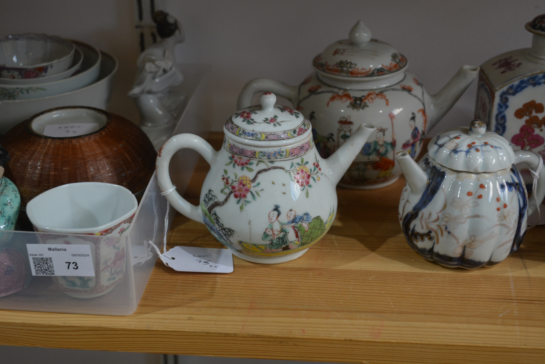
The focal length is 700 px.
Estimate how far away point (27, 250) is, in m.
0.52
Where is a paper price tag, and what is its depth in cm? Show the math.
Position in the image: (199, 259)
Opposite edges: (165, 257), (232, 261)
Size in the image = √((232 − 165)² + (261 − 257)²) = 67 px
Real size ≈ 5.7 cm
Distance from the camera = focal length × real size / size in the image = 700 × 5.7 / 67 = 59.6 cm
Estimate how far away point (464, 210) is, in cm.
54.3
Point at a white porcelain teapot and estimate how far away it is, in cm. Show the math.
Position in the image: (366, 99)
Opposite edges: (248, 83), (442, 116)
Size in the image = √((442 − 248)² + (116 − 83)²) = 197 px
Real size ≈ 17.9 cm
Distance from the camera = focal length × real size / size in the image = 700 × 17.9 / 197 = 63.6 cm
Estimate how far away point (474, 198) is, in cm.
54.0
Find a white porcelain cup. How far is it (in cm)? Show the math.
Position in the image: (86, 220)
Opposite edges: (71, 183), (107, 291)
Size in the image = √((107 − 71)² + (291 − 183)²) = 114 px
Real size ≈ 9.1 cm
Distance from the camera = focal length × real size / size in the image = 700 × 9.1 / 114 = 55.9 cm
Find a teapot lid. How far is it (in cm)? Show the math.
Position in the image: (359, 57)
Opposite edges: (314, 57), (404, 56)
Size in the image = √((404 − 314)² + (57 − 56)²) = 90 px
Real size ≈ 8.0 cm
Distance from the camera = focal length × real size / size in the image = 700 × 8.0 / 90 = 62.2 cm
